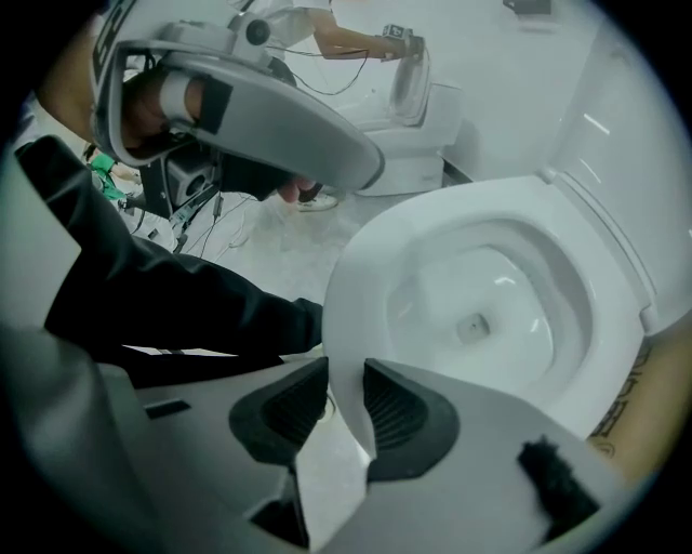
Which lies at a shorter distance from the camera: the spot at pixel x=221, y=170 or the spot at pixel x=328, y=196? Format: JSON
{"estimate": "spot at pixel x=221, y=170"}
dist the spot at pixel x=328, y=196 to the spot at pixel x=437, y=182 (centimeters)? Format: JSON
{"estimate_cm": 65.6}
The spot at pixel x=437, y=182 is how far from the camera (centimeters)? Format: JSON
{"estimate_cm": 81.7}
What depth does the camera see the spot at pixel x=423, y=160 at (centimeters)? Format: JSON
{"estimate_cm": 70.9}
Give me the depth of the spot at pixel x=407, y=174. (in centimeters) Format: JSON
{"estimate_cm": 77.5}
